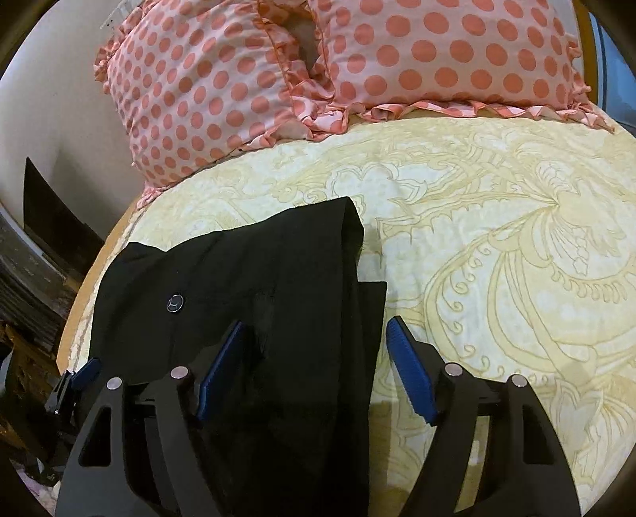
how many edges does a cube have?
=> 12 edges
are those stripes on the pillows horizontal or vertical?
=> neither, they're polka dots
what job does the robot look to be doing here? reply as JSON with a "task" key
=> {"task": "handling or folding a piece of dark fabric on a bed"}
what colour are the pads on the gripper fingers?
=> The gripper finger pads are blue.
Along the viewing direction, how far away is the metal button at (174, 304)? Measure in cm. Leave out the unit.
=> 14.5
